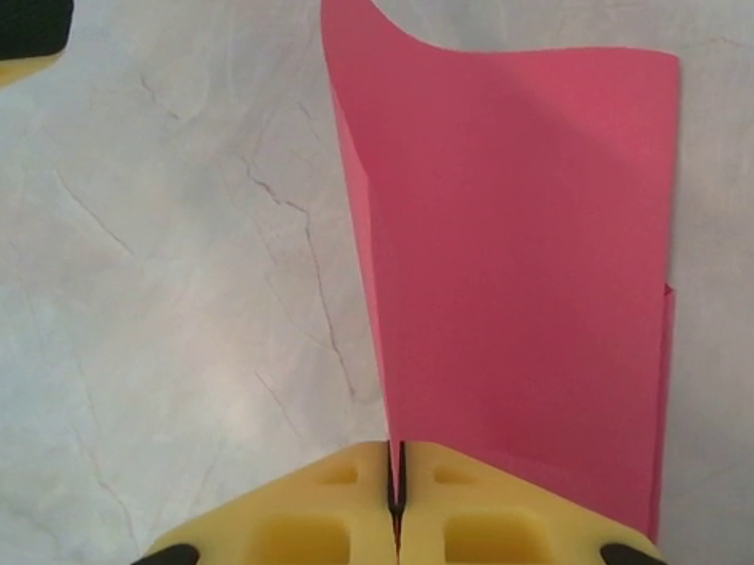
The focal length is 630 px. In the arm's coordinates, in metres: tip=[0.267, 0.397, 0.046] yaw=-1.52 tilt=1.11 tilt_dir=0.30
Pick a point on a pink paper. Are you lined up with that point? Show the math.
Pink paper: at (511, 174)
Spot straight below the gripper: (480, 515)
Error right in the picture ~ 0.017 m
Error up in the picture ~ 0.071 m
Picture right, in the arm's axes = (cos(yaw), sin(yaw)) = (cos(-1.52), sin(-1.52)) = (0.051, -0.999)
Picture up, in the arm's axes = (-sin(yaw), cos(yaw)) = (0.999, 0.051)
Move = error right * picture right + error up * picture up = 0.017 * (0.051, -0.999) + 0.071 * (0.999, 0.051) = (0.072, -0.013) m
Goal = tip + move = (0.267, 0.397) + (0.072, -0.013) = (0.339, 0.384) m
Length of the move = sqrt(0.072**2 + (-0.013)**2) = 0.073 m
Lined up (within 0.02 m)? 0.073 >= 0.02, so no
